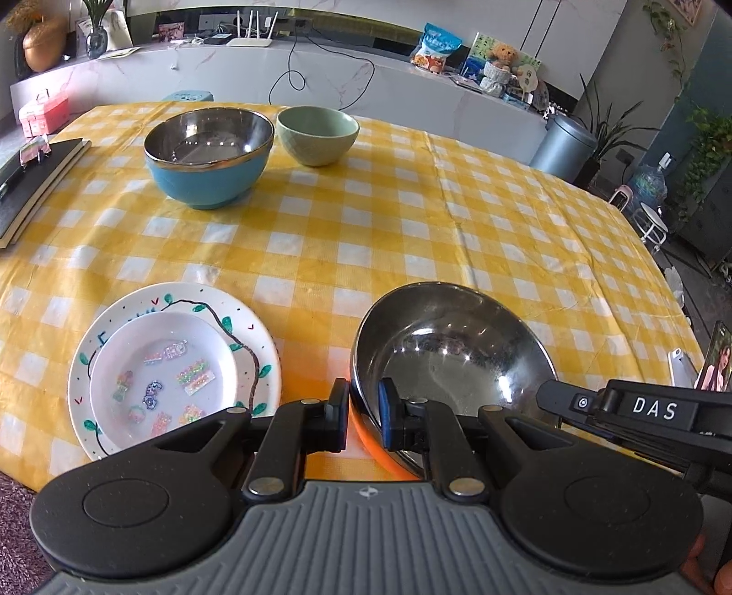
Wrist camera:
Q1. Please report the distance between the lens and the spot at (619, 174). I need it in meters.
A1. 1.74m

Q2. Estimate how far from the lens the spot at (388, 580) is. I need it in meters.
A2. 0.04m

Q3. I need to know: is the spot at (566, 142) over 0.8m from the camera?
A3. yep

Q4. How far is the spot at (623, 96) from me, looking through this camera (meters)?
A4. 1.29m

Q5. Quick one: depth of the spot at (415, 320) (meters)?
A5. 0.19m

